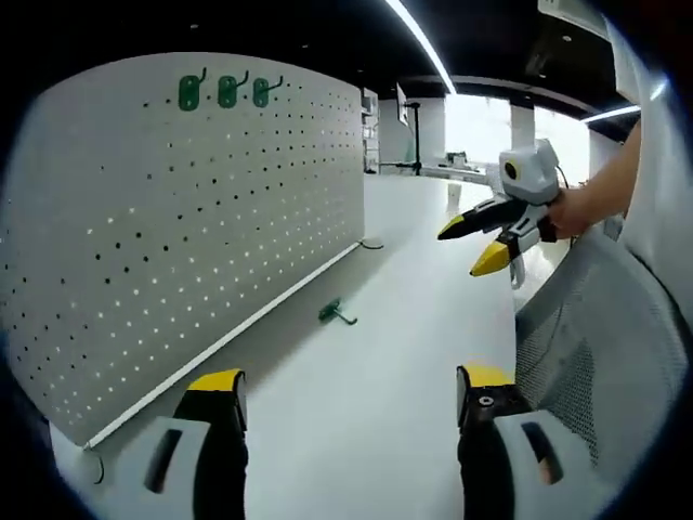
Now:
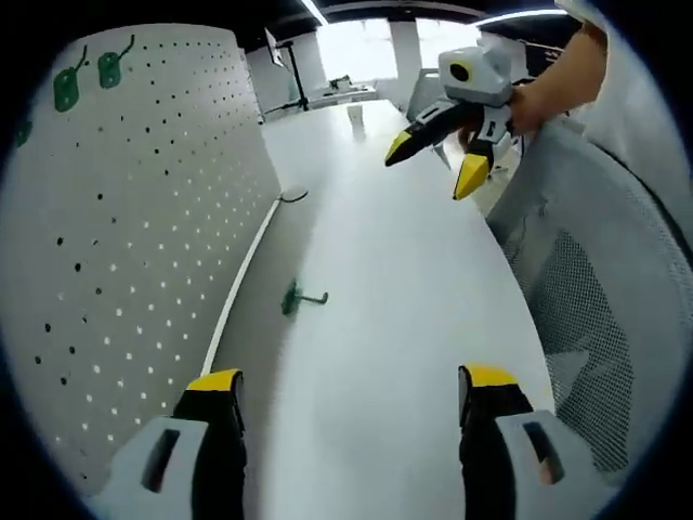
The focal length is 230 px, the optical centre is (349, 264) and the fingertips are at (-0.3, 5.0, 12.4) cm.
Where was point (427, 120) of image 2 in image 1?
[481, 209]
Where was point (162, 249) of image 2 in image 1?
[243, 238]
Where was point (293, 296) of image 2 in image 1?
[333, 310]
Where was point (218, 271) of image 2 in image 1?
[276, 277]
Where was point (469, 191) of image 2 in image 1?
[486, 271]
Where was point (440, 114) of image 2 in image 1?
[493, 206]
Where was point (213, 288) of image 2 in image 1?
[266, 287]
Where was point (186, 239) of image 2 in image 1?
[263, 242]
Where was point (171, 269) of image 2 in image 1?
[241, 255]
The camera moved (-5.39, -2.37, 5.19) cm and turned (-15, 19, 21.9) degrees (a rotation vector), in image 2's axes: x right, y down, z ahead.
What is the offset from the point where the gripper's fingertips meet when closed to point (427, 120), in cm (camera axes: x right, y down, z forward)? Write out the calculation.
In image 1: (481, 209)
Lens distortion: large, but it mostly cancels out here
Without the rotation = (481, 209) rotated by (15, -19, -21.9) degrees = (364, 117)
Shift in x = 364 - 427 = -63 px
Pixels from centre = 364 - 349 = 15 px
Depth = (focal length * move right - pixels from centre * move ahead) / shift = (230 * (-5.39) - 15 * 5.19) / (-63) = (-1239.7 - 77.85) / (-63) = -1317.55 / (-63) = 20.9 cm
Right of the camera ~ 8.8 cm
Down from the camera ~ -16.1 cm
Offset = (right, down, depth) - fingertips = (8.8, -16.1, 20.9) - (-0.3, 5.0, 12.4) = (9.1, -21.1, 8.5) cm
Is that point where the fingertips would close? no
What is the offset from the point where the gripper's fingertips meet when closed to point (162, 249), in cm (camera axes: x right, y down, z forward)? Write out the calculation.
In image 1: (243, 238)
Lens distortion: too large to triangulate
Depth ~ 16.2 cm
Right of the camera ~ -17.4 cm
Down from the camera ~ -1.4 cm
Offset = (right, down, depth) - fingertips = (-17.4, -1.4, 16.2) - (-0.3, 5.0, 12.4) = (-17.1, -6.4, 3.8) cm
Is that point where the fingertips would close? no
